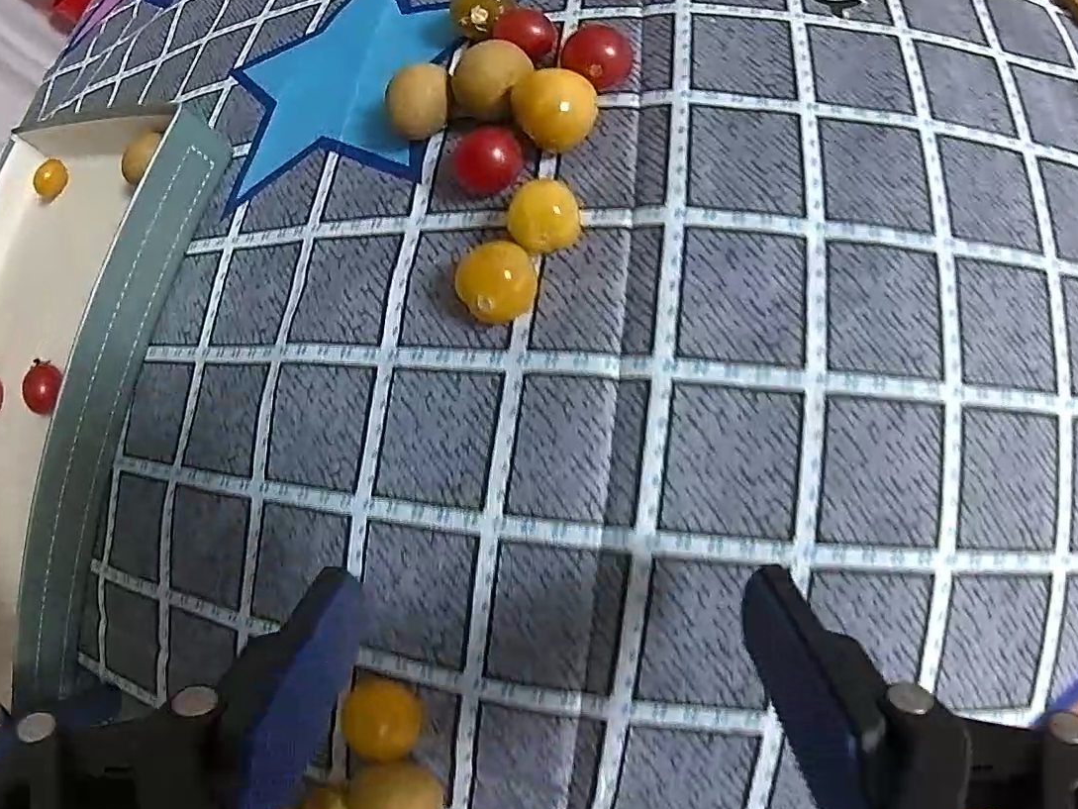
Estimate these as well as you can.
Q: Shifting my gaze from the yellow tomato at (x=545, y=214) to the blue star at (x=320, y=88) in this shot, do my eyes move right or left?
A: left
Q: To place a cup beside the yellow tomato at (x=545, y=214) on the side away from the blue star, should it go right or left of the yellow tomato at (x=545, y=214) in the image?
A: right
